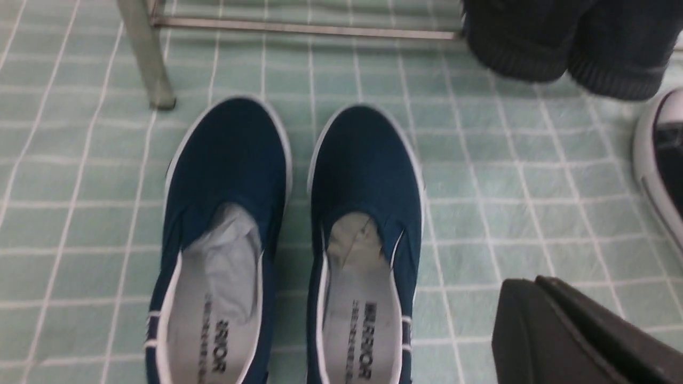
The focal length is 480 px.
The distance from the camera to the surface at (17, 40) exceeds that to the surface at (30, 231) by 12 cm.
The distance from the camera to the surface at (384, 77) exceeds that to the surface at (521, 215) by 9 cm.
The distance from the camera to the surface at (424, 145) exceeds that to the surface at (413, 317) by 10 cm.
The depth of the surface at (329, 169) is 37 cm.
